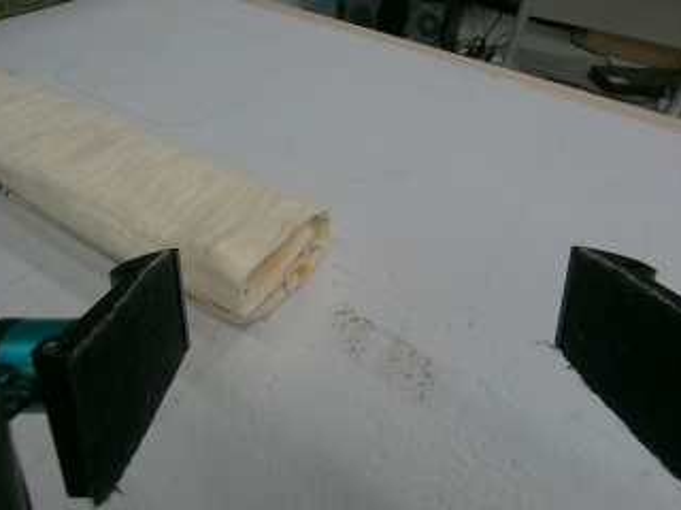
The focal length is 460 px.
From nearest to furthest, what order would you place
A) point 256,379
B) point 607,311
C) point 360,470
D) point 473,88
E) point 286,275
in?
point 607,311
point 360,470
point 256,379
point 286,275
point 473,88

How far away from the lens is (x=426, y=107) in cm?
34.3

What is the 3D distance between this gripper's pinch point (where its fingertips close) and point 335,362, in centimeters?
8.1

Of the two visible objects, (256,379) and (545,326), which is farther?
(545,326)

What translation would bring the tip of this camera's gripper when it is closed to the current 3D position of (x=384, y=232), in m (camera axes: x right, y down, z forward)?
(0.018, -0.018, 0.129)

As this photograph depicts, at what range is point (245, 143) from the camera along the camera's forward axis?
0.290 metres

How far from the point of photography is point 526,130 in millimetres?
328

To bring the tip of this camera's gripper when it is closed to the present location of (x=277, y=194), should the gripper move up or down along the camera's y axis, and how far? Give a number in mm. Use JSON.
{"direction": "up", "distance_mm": 34}

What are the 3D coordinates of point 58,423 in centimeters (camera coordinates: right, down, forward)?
(-3.8, 2.3, 6.0)

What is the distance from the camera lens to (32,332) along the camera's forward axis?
0.237 feet

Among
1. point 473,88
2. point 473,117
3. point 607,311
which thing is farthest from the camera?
point 473,88

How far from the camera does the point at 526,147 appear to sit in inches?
12.32

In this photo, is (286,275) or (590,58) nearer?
(286,275)

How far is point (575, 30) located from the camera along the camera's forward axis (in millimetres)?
2313

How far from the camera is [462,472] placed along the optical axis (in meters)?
0.158

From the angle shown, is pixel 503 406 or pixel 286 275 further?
pixel 286 275

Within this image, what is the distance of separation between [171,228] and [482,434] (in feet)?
0.478

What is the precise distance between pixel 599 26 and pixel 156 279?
194.0cm

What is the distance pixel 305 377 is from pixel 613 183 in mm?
232

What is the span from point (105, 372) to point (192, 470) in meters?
0.100

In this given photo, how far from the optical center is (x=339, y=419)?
0.550ft

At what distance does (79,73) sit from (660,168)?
0.417 metres

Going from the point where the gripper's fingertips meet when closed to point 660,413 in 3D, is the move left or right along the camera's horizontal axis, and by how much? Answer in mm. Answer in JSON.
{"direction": "right", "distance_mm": 46}

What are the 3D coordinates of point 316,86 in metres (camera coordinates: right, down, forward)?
(-0.019, -0.130, 0.354)

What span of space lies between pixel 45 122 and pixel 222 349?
169 millimetres

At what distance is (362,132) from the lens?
0.310 metres

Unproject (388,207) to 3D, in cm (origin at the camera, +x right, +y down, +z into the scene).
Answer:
(2.6, -2.6, 25.7)
